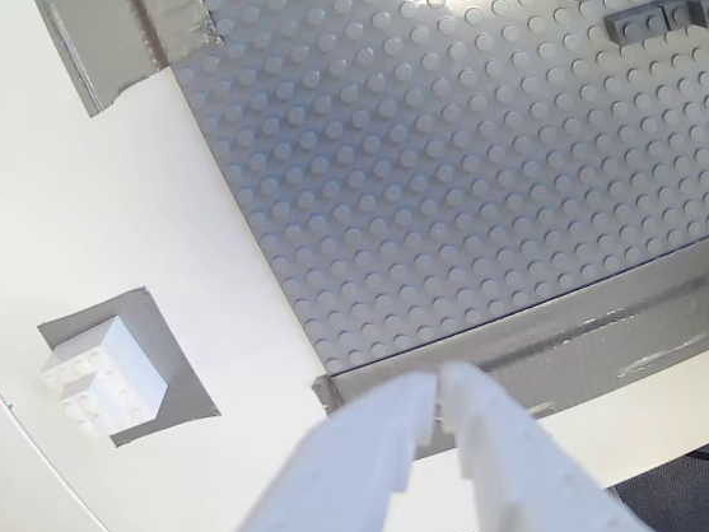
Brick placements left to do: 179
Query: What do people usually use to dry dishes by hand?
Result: A tea towel
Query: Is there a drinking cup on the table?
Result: No, there isn't
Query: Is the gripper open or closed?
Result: Closed, or very nearly
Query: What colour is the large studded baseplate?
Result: The large studded baseplate is grey.
Query: From this vantage point, how far off is the surface at <693, 200> in cm?
Result: 20.2 centimeters
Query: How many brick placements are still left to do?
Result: 179 placements
Query: Depth to the white Lego brick near <103, 376>, please. [cm]
Result: 21.1 centimeters
